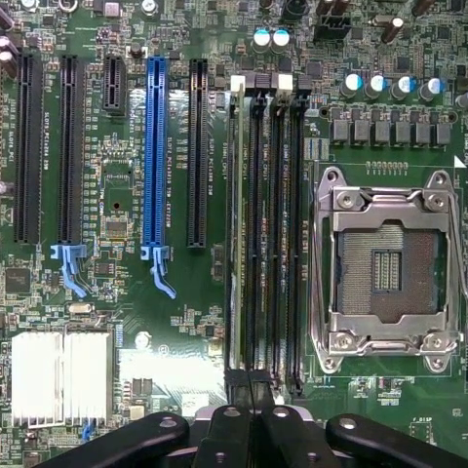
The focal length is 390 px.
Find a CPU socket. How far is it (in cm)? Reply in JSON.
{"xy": [389, 294], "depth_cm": 19.1}
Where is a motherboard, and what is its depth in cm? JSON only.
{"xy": [176, 192], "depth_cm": 19.0}
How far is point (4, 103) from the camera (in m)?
0.187
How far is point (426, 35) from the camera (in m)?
0.196
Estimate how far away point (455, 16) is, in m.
0.197
